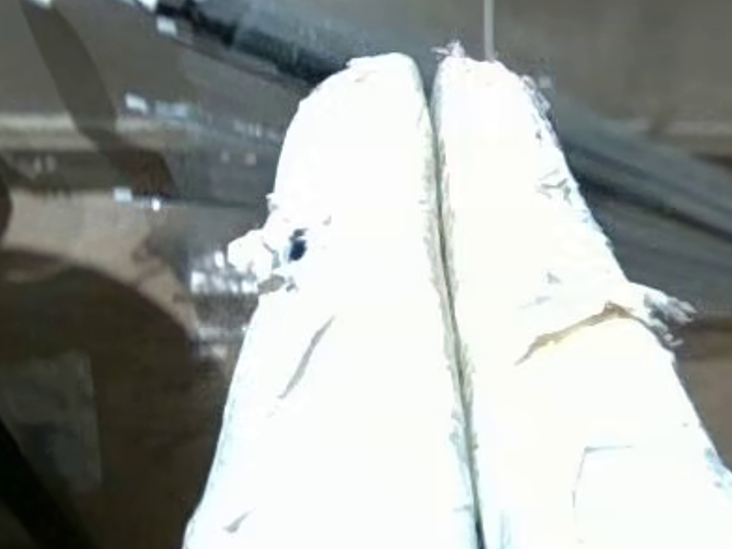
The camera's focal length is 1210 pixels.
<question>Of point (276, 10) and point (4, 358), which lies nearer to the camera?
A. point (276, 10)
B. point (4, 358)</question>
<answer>A</answer>
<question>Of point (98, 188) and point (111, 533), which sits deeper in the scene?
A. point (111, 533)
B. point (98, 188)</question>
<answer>B</answer>
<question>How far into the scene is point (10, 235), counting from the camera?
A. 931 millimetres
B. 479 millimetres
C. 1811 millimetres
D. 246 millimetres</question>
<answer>A</answer>
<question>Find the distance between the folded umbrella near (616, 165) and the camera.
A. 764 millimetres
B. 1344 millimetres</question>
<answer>A</answer>
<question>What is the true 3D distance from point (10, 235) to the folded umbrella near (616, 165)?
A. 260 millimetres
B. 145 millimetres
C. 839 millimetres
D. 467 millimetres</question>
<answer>D</answer>
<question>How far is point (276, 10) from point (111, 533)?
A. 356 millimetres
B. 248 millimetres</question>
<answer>A</answer>
